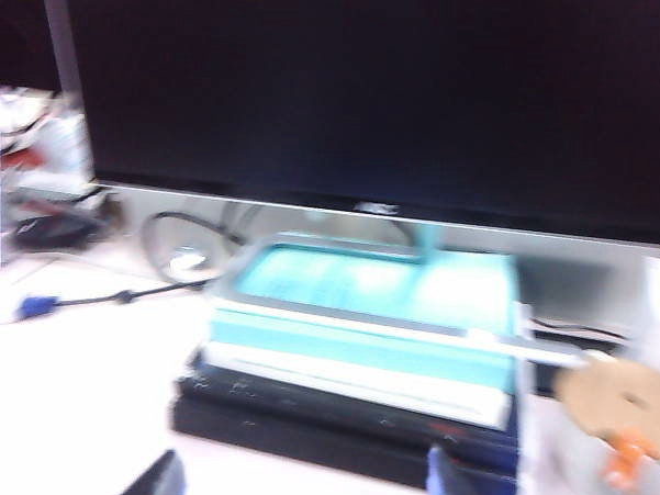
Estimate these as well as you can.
Quick check: fingertips to the disc spindle at (630, 423), along the approach axis, how far? -> 18.3 cm
how much left or right till im lined up with the disc spindle at (630, 423) -> 19.6 cm to the right
